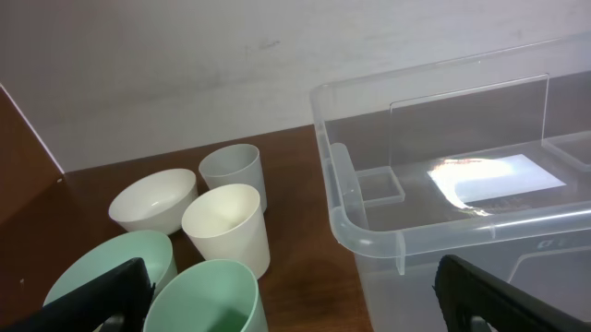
(1) If the robot turned its wrist camera as little as possible so that the white bowl at (149, 207) just slipped out of view, would it turn left or right?
Solution: right
(2) Could the gripper sweep through the whole left half of the photo and hit the part of the white bowl at (149, 207)?
Solution: yes
